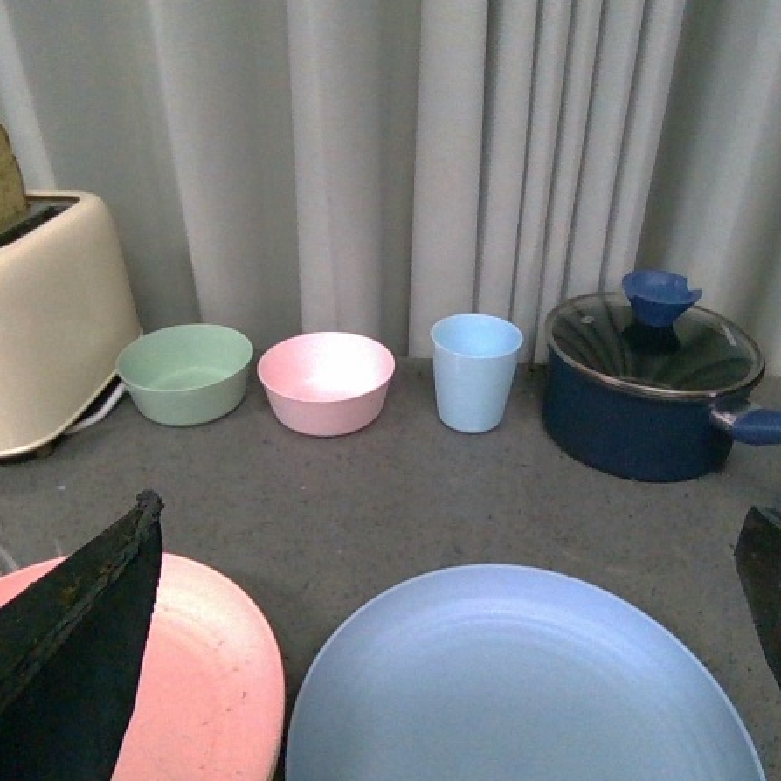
Please state the horizontal and vertical adjustment that aligns the gripper's axis with the light blue plate seen at (477, 671). Answer in meters. Just the number. Positive means right and down.

(0.04, 0.27)

Would you say the pink plate seen at (208, 711) is less than 0.6 metres from the gripper's fingertips? Yes or no?

yes

How far forward is the light blue plate seen at (477, 671), measured from the fingertips along where the gripper points? Answer in meters. Just the number.

0.17

